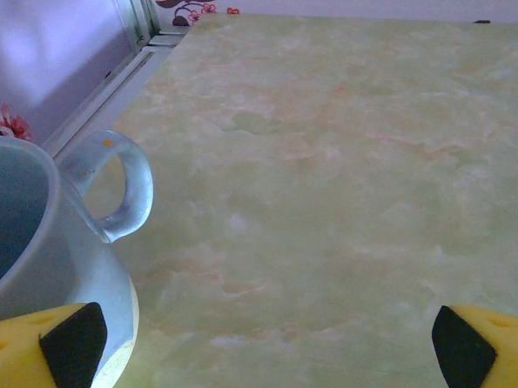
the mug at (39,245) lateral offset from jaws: left by 6.1 cm
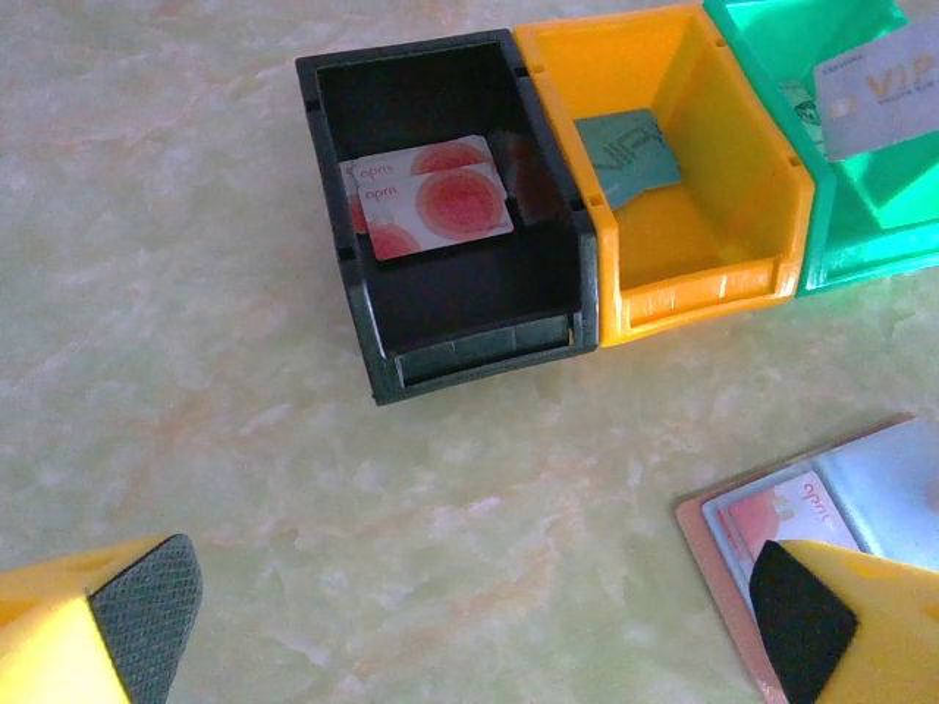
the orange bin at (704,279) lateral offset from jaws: right by 12.0 cm
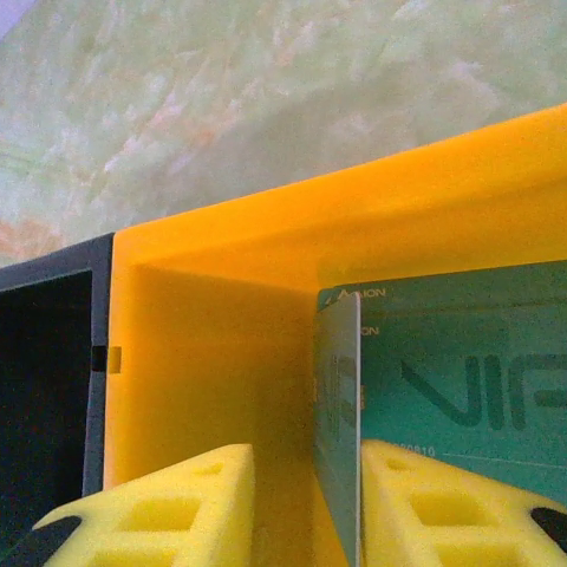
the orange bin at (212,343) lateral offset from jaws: left by 2.7 cm
